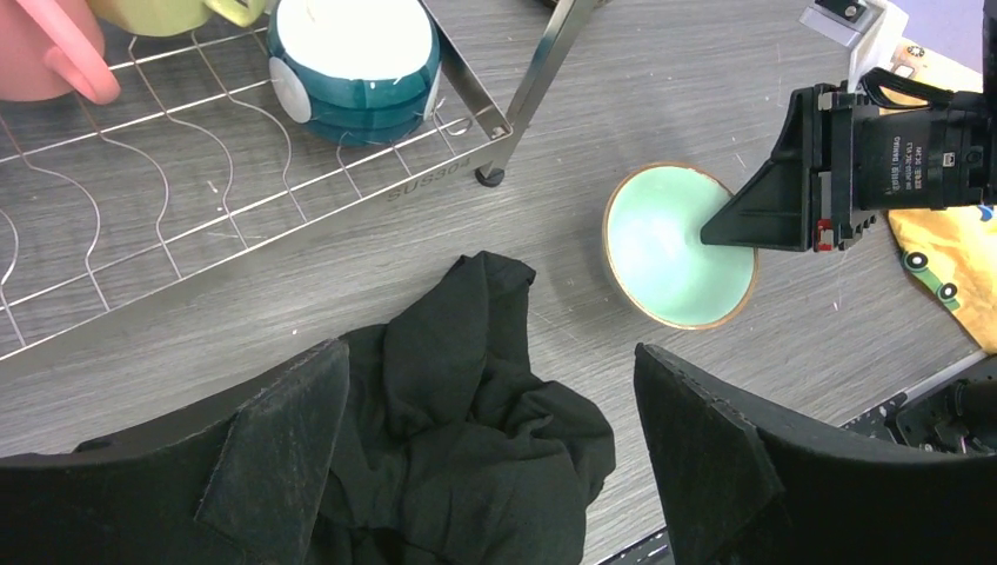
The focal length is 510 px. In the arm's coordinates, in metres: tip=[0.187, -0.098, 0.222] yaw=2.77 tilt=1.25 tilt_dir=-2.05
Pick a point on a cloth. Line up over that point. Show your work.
Cloth: at (475, 456)
Spot straight below the gripper: (415, 409)
Gap right in the image ≈ 0.027 m
Gap up in the image ≈ -0.026 m
Image right, in the arm's axes = (cos(yaw), sin(yaw)) = (cos(2.77), sin(2.77)) = (-0.932, 0.363)
Image up, in the arm's axes = (-sin(yaw), cos(yaw)) = (-0.363, -0.932)
Move = gap right * image right + gap up * image up = 0.027 * (-0.932, 0.363) + (-0.026) * (-0.363, -0.932) = (-0.016, 0.034) m
Target = tip + move = (0.187, -0.098) + (-0.016, 0.034) = (0.171, -0.064) m
Length of the move = sqrt((-0.016)^2 + 0.034^2) = 0.038 m
Lined up already (within 0.02 m)? 0.038 >= 0.02, so no
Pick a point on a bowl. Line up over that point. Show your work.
Bowl: at (683, 279)
Spot straight below the gripper: (415, 409)
Gap right in the image ≈ 0.195 m
Gap up in the image ≈ 0.102 m
Image right, in the arm's axes = (cos(yaw), sin(yaw)) = (cos(2.77), sin(2.77)) = (-0.932, 0.363)
Image up, in the arm's axes = (-sin(yaw), cos(yaw)) = (-0.363, -0.932)
Move = gap right * image right + gap up * image up = 0.195 * (-0.932, 0.363) + 0.102 * (-0.363, -0.932) = (-0.219, -0.024) m
Target = tip + move = (0.187, -0.098) + (-0.219, -0.024) = (-0.032, -0.122) m
Length of the move = sqrt((-0.219)^2 + (-0.024)^2) = 0.220 m
Lined up already (within 0.02 m)? 0.220 >= 0.02, so no
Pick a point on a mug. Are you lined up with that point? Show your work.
Mug: at (53, 64)
Spot straight below the gripper: (415, 409)
Gap right in the image ≈ -0.204 m
Gap up in the image ≈ 0.169 m
Image right, in the arm's axes = (cos(yaw), sin(yaw)) = (cos(2.77), sin(2.77)) = (-0.932, 0.363)
Image up, in the arm's axes = (-sin(yaw), cos(yaw)) = (-0.363, -0.932)
Move = gap right * image right + gap up * image up = -0.204 * (-0.932, 0.363) + 0.169 * (-0.363, -0.932) = (0.129, -0.232) m
Target = tip + move = (0.187, -0.098) + (0.129, -0.232) = (0.316, -0.330) m
Length of the move = sqrt(0.129^2 + (-0.232)^2) = 0.265 m
Lined up (within 0.02 m)? 0.265 >= 0.02, so no
